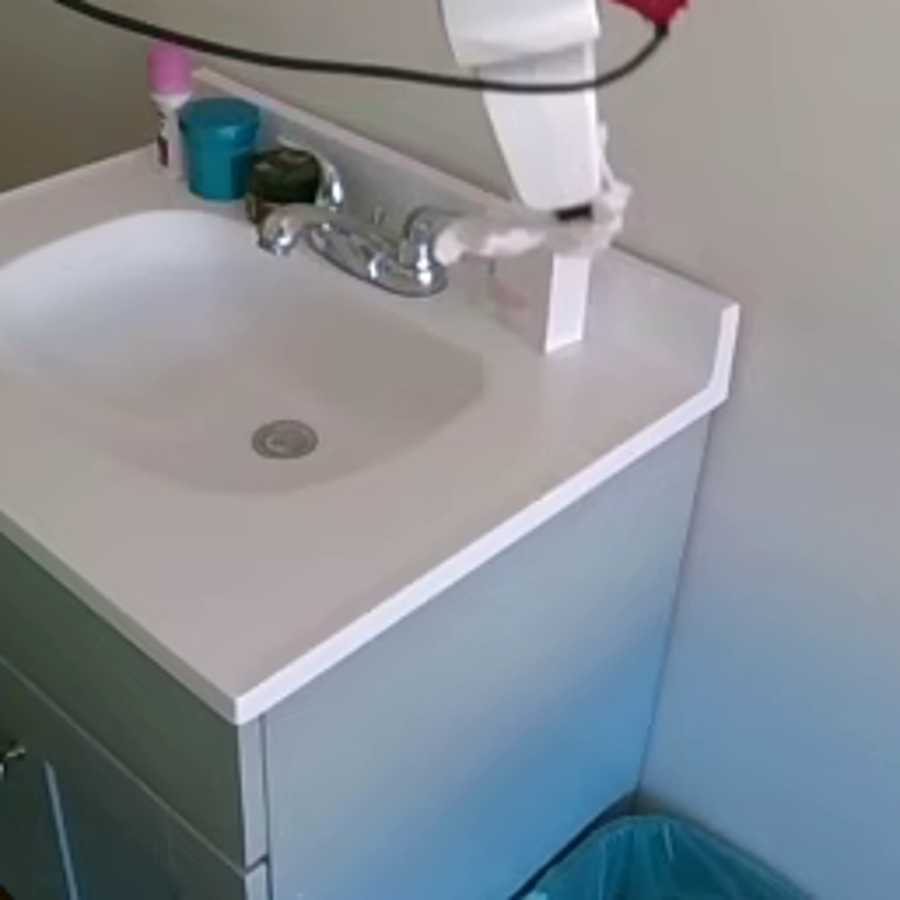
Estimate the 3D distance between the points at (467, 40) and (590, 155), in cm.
7.6
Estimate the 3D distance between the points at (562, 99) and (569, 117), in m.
0.009
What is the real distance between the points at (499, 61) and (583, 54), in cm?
3.6
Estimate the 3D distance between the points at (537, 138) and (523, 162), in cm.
1.4
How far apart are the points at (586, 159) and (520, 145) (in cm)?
3.1
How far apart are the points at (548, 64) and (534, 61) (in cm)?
0.6
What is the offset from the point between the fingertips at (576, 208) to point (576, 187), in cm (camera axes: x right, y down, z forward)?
-1.6, 1.6, -14.7
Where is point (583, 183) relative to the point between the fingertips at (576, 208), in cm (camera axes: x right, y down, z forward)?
-1.3, 1.5, -14.8
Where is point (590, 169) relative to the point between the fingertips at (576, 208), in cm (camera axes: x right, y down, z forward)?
-1.0, 0.9, -15.4
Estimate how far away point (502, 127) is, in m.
0.595
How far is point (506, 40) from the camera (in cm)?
56.9
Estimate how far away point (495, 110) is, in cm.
59.0
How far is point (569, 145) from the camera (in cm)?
60.0
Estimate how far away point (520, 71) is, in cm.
58.3
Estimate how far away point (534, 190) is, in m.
0.618
